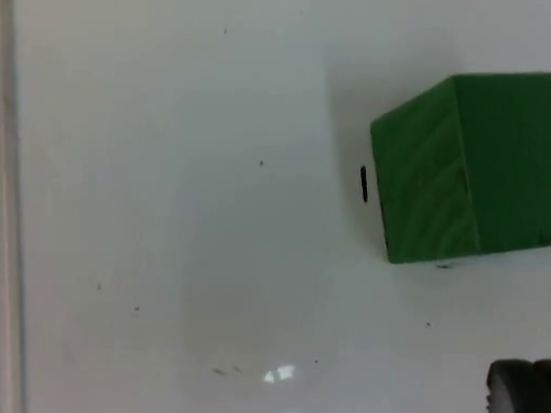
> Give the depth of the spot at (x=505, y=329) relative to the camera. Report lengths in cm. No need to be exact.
23 cm.
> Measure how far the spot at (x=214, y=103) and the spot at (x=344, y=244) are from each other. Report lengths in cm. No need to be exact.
6 cm.
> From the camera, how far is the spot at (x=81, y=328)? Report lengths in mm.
182 mm.
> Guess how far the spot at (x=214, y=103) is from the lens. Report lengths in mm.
206 mm.
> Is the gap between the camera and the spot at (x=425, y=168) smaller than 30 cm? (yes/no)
Yes.
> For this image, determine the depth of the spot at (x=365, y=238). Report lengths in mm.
215 mm.
